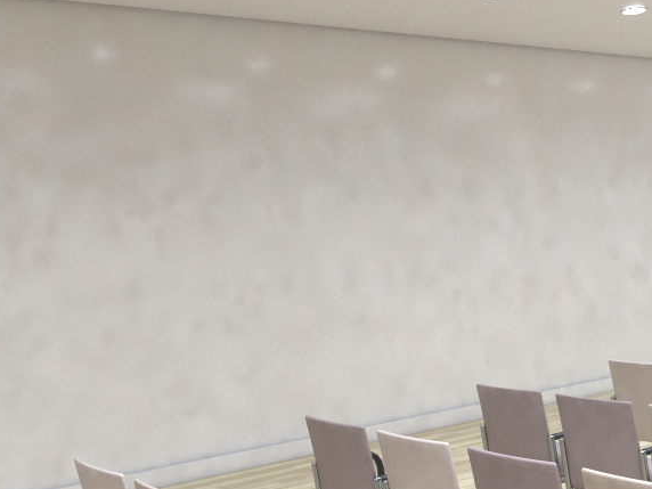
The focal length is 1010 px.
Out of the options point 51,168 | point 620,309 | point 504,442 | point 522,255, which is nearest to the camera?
point 504,442

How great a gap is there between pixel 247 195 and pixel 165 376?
1.56 metres

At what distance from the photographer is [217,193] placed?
7750 millimetres

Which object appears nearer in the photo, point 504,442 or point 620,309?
point 504,442

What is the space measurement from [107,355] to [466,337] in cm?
366

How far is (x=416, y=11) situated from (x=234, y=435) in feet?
11.9

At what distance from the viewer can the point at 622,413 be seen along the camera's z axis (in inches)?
198

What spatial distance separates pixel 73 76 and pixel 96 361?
2.02 metres

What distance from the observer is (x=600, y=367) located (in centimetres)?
1065

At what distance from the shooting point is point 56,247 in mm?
6908

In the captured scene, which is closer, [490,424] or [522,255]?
[490,424]

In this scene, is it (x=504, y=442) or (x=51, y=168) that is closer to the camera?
(x=504, y=442)

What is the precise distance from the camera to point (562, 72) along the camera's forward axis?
10.4 meters

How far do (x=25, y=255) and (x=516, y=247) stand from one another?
498 cm

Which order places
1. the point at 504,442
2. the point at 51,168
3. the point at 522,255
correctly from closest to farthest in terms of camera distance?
the point at 504,442 < the point at 51,168 < the point at 522,255

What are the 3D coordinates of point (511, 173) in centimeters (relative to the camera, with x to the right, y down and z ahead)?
(177, -68, 987)

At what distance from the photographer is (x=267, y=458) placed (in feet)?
26.0

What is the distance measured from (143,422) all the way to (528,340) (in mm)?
4252

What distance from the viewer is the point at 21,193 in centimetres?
675

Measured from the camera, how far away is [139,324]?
24.0ft

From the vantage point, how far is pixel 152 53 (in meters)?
7.42

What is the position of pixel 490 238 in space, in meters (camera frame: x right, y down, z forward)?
(1.55, -0.05, 9.67)

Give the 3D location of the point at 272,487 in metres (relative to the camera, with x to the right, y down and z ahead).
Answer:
(-0.38, 1.73, 7.18)
